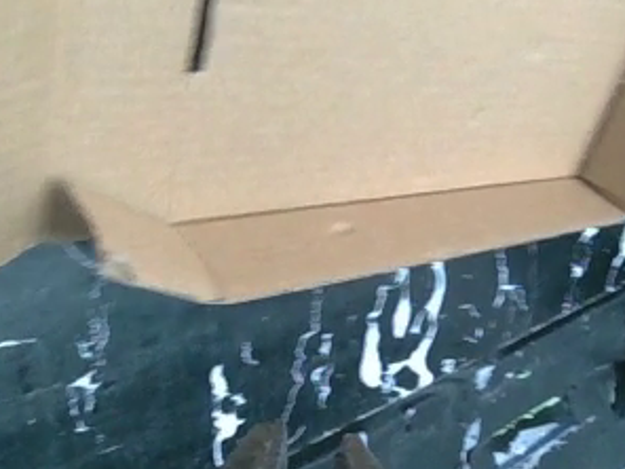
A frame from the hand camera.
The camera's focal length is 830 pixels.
The range from the camera to point (17,134) is 163 mm.
The estimated depth of point (410,180) from the camera is 266 mm.
Between point (368,193) and point (81,413), the one more in the foreground is point (81,413).
As the crow flies, point (581,39) to point (81,413) is 207 mm.
Of point (39,220) and point (581,39), the camera is farther from point (581,39).
The range from the camera to point (419,208) is 265 mm.
The 3D distance between point (39,220) and point (17,134) comes to 22 mm.
